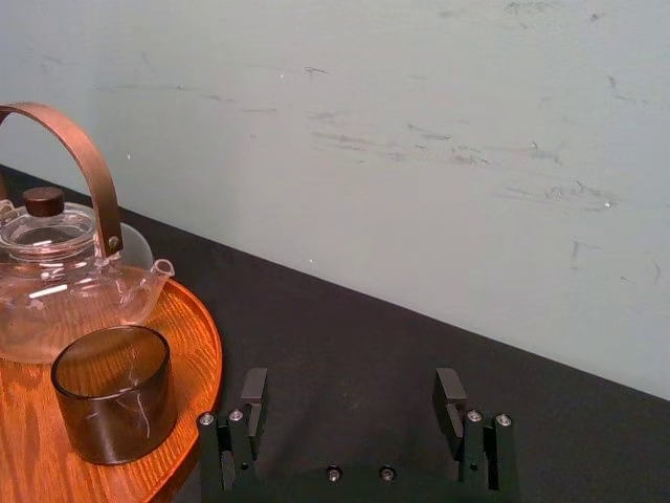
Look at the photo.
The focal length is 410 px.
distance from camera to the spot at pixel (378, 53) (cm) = 36.4
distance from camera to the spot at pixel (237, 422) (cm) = 15.0
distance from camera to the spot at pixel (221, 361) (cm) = 32.2
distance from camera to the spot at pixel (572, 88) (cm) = 30.9
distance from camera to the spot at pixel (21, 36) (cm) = 56.8
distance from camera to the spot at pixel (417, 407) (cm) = 32.4
